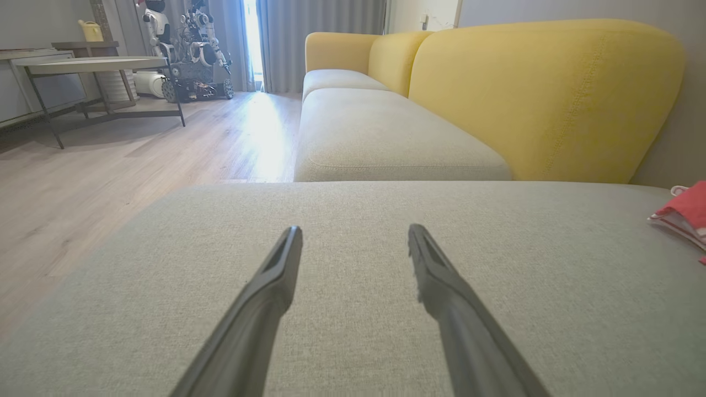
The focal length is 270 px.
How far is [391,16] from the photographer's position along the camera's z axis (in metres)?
2.871

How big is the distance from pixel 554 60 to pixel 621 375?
69.7 cm

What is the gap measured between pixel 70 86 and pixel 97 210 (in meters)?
1.596

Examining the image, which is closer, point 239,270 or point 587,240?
point 239,270

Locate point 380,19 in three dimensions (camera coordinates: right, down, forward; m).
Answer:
(0.338, -2.323, 3.229)

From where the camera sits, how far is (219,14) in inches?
115.81

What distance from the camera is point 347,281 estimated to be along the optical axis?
0.853 feet

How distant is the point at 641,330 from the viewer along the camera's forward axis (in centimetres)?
22.4

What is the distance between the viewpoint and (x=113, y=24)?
2.552 meters

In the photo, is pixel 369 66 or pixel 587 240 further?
pixel 369 66

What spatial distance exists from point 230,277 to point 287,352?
0.102 metres

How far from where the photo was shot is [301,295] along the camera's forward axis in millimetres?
246

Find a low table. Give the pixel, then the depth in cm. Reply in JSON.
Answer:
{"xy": [94, 64], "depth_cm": 141.0}

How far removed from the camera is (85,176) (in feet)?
4.019

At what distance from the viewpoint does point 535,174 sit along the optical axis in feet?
2.252

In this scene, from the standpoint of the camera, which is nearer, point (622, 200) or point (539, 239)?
point (539, 239)

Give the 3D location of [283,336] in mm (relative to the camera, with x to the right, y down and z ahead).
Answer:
(-55, 100, 213)

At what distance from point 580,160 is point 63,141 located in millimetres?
2585
